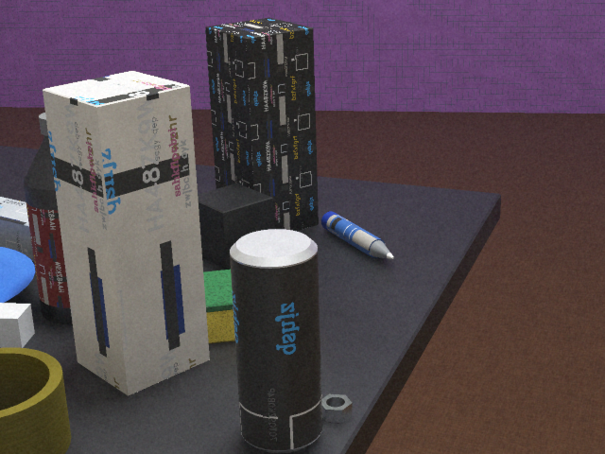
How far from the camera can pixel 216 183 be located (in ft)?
3.283

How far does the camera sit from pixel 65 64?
13.798ft

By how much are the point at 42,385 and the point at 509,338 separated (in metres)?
1.700

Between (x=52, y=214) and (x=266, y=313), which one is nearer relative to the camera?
(x=266, y=313)

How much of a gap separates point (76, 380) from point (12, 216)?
27.1cm

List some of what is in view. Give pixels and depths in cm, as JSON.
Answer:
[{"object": "can", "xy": [277, 339], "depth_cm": 59.8}, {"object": "nut", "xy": [337, 409], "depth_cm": 65.9}]

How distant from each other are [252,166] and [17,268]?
0.229 meters

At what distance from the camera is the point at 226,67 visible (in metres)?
0.930

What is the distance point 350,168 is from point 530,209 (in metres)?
0.675

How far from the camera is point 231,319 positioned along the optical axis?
30.08 inches

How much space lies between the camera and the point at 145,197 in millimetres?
668

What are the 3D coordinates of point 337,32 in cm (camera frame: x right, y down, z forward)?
(14.0, -77.0, 397.6)

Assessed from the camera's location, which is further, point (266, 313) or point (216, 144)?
point (216, 144)

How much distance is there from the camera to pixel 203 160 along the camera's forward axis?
3526 mm

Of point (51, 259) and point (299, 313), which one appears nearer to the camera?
point (299, 313)

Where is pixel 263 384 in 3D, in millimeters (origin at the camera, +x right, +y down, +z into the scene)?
(-24, 96, 611)

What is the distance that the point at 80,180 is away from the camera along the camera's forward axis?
66.7 cm

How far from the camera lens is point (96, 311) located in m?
0.702
